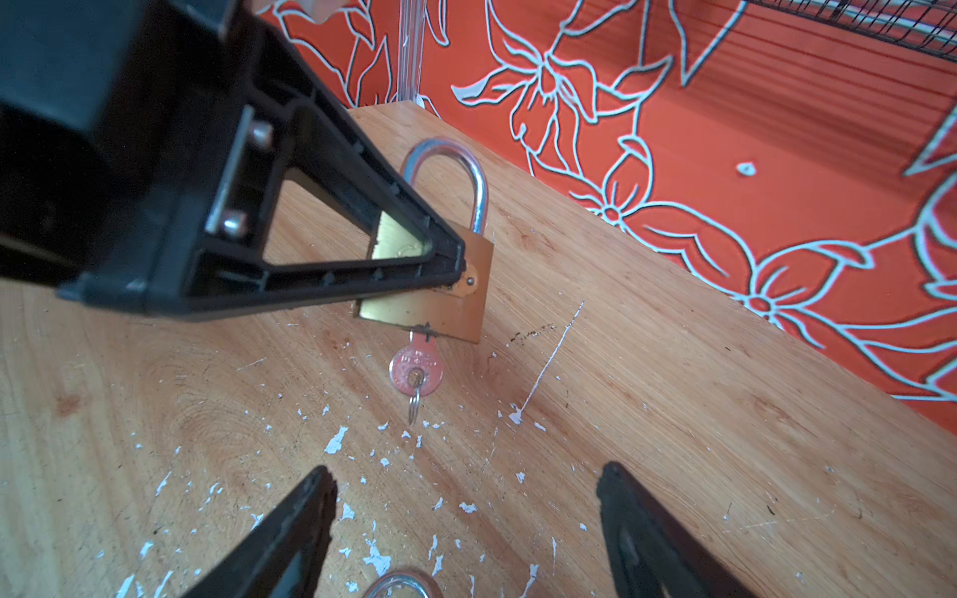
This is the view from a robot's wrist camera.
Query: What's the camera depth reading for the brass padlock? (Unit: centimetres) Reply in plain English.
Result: The distance between the lens and the brass padlock is 12.1 cm.
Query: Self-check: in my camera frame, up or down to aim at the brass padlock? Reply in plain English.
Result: Aiming the end effector at the brass padlock requires, in the camera image, a move up.
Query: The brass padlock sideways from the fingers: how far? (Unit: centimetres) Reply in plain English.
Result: Measured sideways from the fingers, the position of the brass padlock is 0.6 cm to the left.
